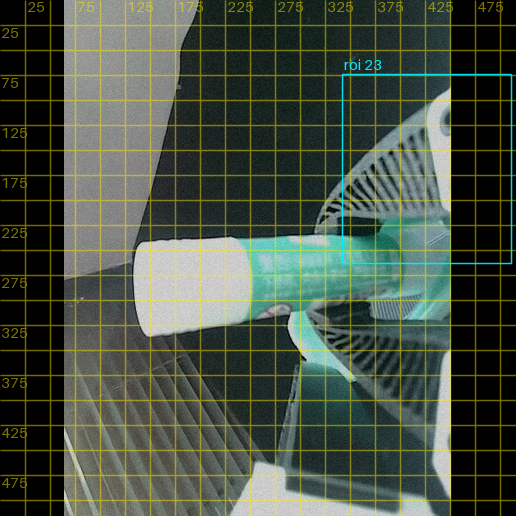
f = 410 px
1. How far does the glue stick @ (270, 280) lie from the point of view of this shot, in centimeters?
10.1 cm
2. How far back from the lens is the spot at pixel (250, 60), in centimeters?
38.4 cm
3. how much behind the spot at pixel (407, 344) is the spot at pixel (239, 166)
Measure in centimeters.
33.8 cm
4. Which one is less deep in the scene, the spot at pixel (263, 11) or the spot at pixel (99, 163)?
the spot at pixel (263, 11)
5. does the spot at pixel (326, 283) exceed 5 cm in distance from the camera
yes
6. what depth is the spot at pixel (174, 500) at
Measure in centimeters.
60.6 cm
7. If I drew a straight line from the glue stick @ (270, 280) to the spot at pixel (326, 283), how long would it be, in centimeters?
1.8 cm
